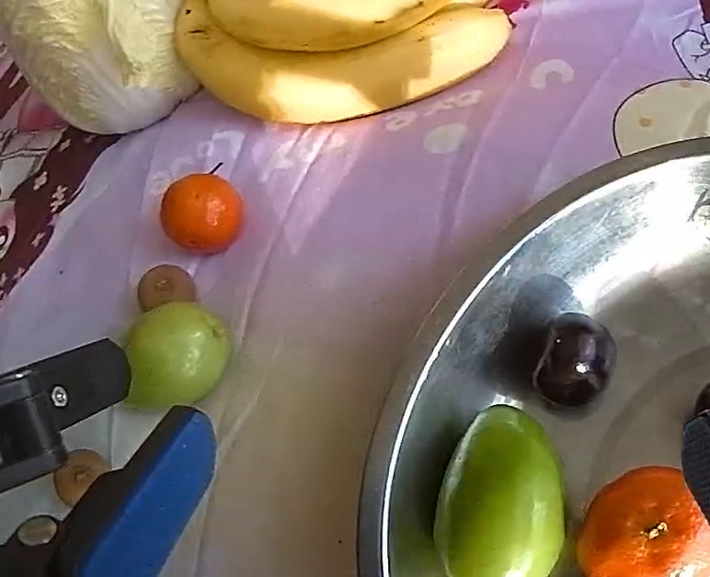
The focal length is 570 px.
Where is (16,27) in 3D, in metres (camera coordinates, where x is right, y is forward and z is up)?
(-0.174, 0.222, 0.122)

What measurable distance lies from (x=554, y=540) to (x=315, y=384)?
0.103 meters

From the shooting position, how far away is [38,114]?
386 mm

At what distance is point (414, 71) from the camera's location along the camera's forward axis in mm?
247

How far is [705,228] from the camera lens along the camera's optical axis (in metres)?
0.168

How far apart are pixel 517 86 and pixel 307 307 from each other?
0.443 ft

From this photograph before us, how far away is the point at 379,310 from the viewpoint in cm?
20.8

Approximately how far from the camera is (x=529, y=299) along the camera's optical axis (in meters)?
0.174

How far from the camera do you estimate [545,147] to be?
0.683ft

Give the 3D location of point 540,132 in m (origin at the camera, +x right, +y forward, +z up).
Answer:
(0.074, 0.213, 0.063)

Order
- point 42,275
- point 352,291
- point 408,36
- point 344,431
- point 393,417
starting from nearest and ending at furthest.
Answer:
1. point 393,417
2. point 344,431
3. point 352,291
4. point 408,36
5. point 42,275

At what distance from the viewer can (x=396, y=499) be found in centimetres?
15.0

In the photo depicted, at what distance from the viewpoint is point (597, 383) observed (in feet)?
0.510

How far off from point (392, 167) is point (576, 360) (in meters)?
0.120

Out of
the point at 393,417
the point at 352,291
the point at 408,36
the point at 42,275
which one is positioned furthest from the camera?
the point at 42,275

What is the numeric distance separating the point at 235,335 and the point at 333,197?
72 millimetres

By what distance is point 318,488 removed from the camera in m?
0.186

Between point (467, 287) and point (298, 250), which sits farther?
point (298, 250)

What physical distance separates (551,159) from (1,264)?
1.078ft

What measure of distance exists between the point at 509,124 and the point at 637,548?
6.72 inches

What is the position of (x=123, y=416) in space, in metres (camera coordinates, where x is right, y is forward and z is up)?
(-0.102, 0.230, -0.056)

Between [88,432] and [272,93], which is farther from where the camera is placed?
[272,93]

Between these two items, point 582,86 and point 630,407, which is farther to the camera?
point 582,86
